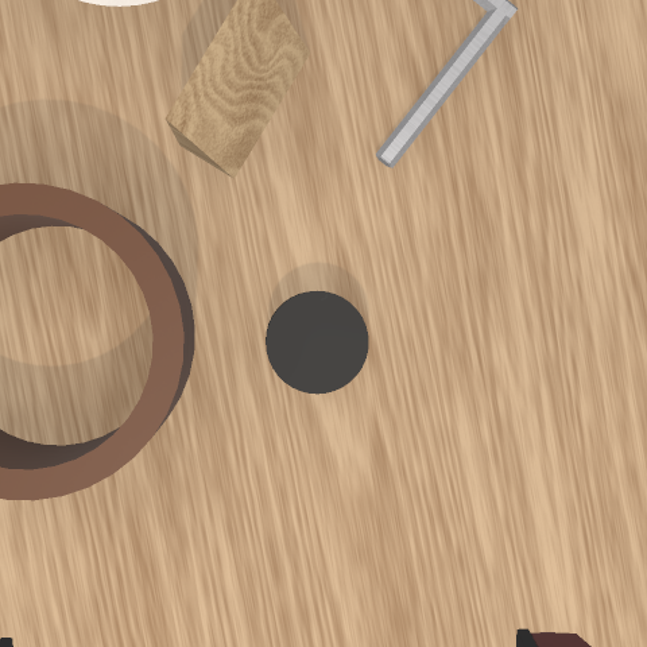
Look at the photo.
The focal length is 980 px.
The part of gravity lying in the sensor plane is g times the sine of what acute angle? Roughly 4°.
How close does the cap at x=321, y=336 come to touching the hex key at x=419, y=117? Roughly 4.8 cm.
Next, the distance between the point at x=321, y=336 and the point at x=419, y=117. Roughly 8.2 cm.
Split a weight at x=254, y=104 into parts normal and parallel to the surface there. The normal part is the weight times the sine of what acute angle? Roughly 23°.
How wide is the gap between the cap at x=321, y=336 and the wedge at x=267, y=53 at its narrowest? Roughly 4.6 cm.
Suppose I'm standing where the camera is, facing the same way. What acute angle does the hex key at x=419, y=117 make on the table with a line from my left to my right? Roughly 52°.
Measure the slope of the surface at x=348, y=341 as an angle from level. Roughly 0°.
